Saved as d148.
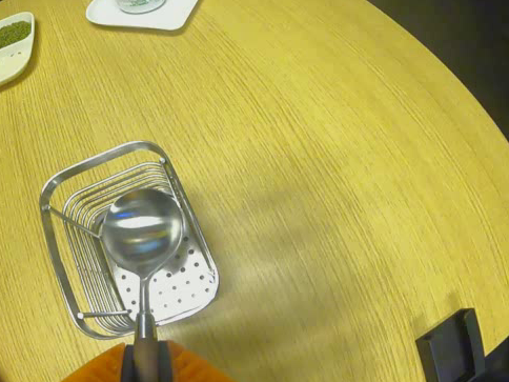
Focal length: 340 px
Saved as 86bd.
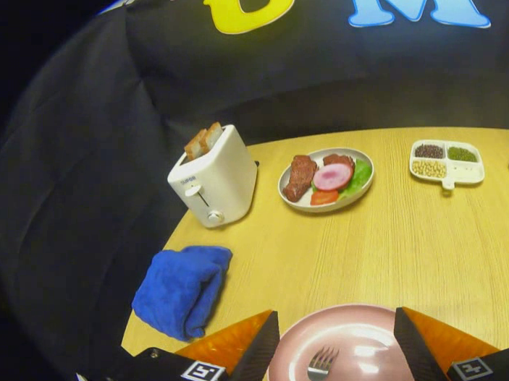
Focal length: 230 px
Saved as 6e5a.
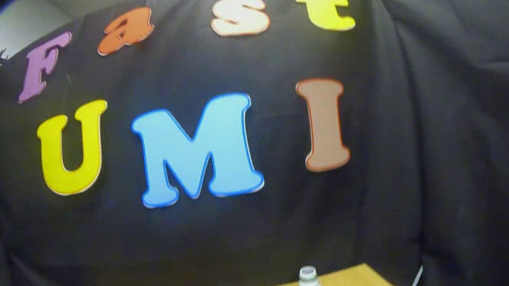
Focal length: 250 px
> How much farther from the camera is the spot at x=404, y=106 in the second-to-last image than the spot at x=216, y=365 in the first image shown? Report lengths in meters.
0.241 meters.
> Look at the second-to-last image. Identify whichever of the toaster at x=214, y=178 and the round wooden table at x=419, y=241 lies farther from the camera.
The toaster.
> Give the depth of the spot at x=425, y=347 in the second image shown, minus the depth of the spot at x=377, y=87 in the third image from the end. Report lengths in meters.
-0.265 meters.
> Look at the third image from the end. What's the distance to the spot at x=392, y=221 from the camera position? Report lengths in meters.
0.264 meters.
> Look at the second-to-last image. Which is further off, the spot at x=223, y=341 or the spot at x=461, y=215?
The spot at x=461, y=215.
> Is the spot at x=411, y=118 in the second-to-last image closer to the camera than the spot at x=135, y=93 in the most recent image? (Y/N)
Y.
